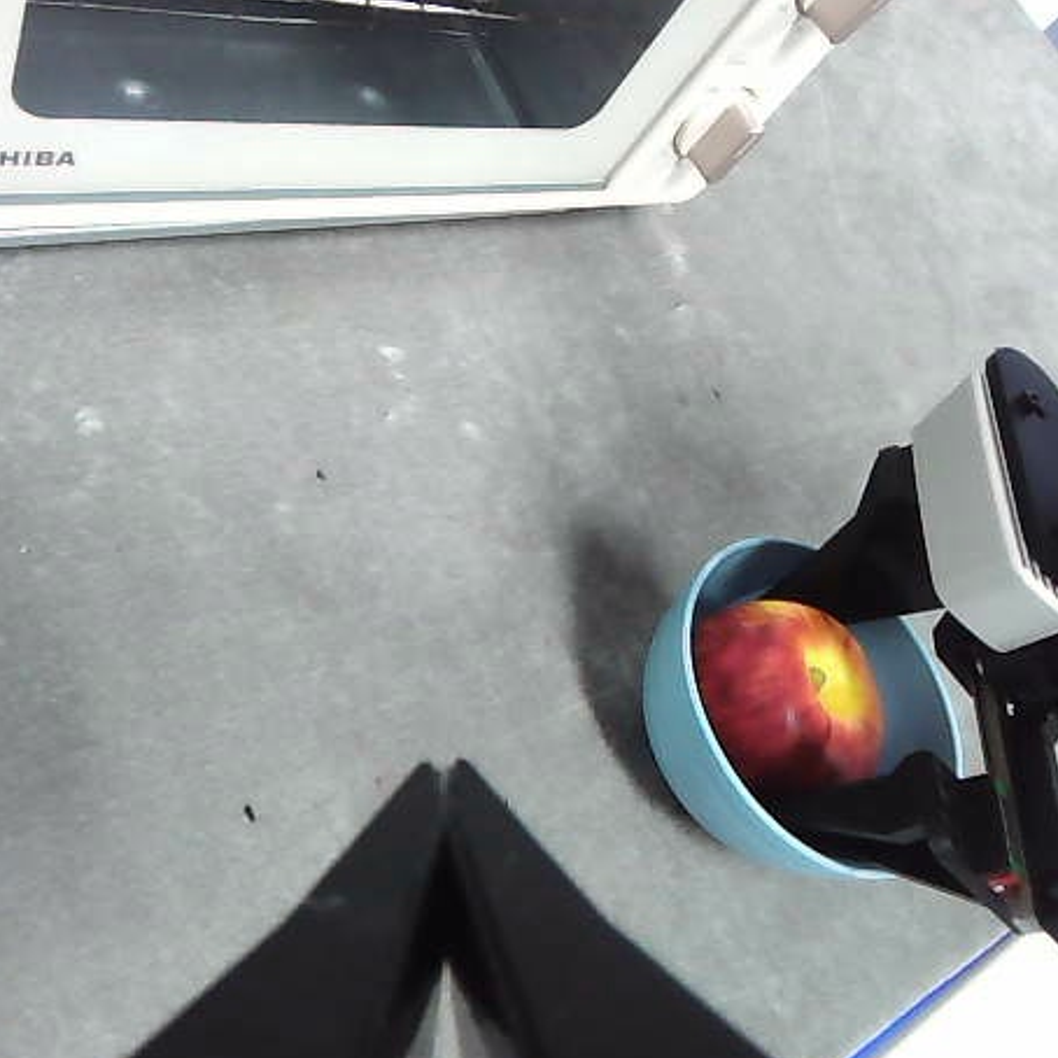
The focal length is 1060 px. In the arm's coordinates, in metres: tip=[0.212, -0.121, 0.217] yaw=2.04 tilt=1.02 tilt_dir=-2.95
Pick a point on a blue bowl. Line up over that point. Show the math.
Blue bowl: at (674, 725)
Going straight down, the gripper lands at: (141, 1056)
Offset right in the picture: about 0.149 m
Offset up in the picture: about 0.099 m
Picture right, in the arm's axes = (cos(yaw), sin(yaw)) = (cos(2.04), sin(2.04)) = (-0.452, 0.892)
Picture up, in the arm's axes = (-sin(yaw), cos(yaw)) = (-0.892, -0.452)
Move = offset right * picture right + offset up * picture up = 0.149 * (-0.452, 0.892) + 0.099 * (-0.892, -0.452) = (-0.156, 0.088) m
New position = tip + move = (0.212, -0.121) + (-0.156, 0.088) = (0.056, -0.033) m
Distance to move = sqrt((-0.156)^2 + 0.088^2) = 0.179 m
Lined up to begin with (within 0.02 m)? 0.179 >= 0.02, so no
